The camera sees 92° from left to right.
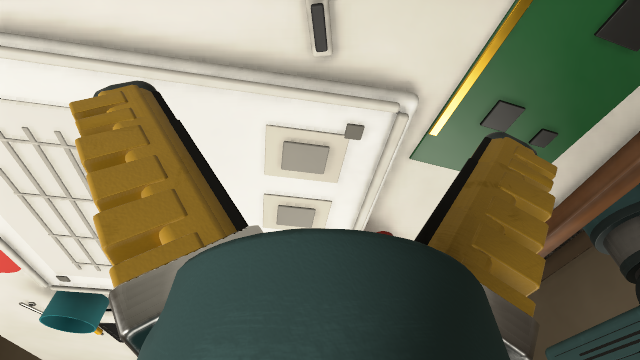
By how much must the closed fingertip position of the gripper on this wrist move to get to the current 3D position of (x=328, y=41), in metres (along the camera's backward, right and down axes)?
(-0.138, 0.005, -0.100)

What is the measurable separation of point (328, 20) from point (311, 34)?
1.7 centimetres

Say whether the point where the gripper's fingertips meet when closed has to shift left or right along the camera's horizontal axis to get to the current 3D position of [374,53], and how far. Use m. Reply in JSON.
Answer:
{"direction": "right", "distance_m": 0.046}

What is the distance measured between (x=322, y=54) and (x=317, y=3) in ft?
0.132

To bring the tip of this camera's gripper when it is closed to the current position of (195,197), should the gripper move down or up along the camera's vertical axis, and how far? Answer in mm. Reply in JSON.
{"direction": "down", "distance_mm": 18}

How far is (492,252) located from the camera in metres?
0.071

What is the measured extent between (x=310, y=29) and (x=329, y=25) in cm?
1.6

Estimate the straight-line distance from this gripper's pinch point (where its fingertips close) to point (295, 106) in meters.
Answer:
0.184

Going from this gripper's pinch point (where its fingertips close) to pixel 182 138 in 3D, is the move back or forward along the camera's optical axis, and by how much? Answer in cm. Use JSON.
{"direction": "back", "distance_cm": 3.2}

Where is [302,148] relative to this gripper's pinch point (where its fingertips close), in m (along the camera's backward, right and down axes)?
(-0.201, -0.020, -0.018)

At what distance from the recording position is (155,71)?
0.260 m

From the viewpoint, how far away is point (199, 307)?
43mm

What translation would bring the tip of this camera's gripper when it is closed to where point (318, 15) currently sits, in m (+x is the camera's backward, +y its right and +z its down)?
(-0.119, -0.003, -0.111)

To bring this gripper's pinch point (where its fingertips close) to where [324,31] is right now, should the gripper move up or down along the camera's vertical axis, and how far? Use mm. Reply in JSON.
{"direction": "up", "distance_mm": 103}

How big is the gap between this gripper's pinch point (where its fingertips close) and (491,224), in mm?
63

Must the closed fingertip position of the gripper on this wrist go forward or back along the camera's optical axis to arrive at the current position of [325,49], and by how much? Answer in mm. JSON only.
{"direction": "forward", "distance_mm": 137}

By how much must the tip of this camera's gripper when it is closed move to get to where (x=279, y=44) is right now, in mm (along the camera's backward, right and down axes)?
(-148, -36, -102)

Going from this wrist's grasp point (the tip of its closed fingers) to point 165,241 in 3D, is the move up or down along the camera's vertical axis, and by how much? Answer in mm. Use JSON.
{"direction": "down", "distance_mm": 27}

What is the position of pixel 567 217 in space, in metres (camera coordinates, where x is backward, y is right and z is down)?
(-0.395, 0.316, 0.048)

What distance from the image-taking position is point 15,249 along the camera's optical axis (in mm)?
478
